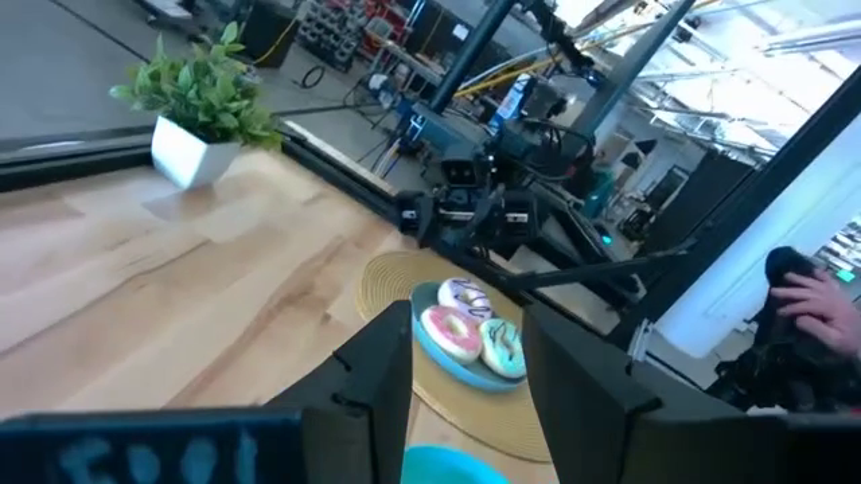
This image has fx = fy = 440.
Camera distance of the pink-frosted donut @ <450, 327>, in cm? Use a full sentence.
The estimated depth of the pink-frosted donut @ <450, 327> from the camera is 49.6 centimetres.
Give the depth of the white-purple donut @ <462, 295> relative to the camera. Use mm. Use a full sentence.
The range from the camera to the white-purple donut @ <462, 295> is 555 millimetres.
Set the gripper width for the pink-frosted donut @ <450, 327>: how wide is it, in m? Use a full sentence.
Measured across, the pink-frosted donut @ <450, 327> comes to 0.076 metres.
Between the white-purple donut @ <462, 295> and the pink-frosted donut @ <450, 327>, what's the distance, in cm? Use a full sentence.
The actual distance between the white-purple donut @ <462, 295> and the pink-frosted donut @ <450, 327> is close to 6.9 centimetres.
